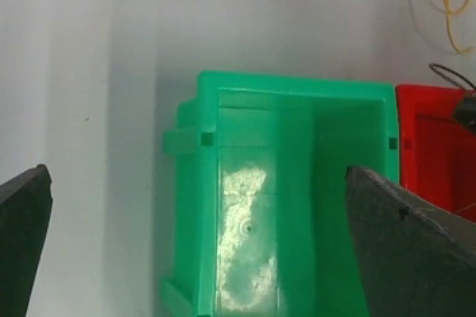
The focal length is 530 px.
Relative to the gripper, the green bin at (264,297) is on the right.
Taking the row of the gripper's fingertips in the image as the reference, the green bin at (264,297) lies below it.
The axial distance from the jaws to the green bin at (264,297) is 1.8 in.
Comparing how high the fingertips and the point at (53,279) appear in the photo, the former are higher.
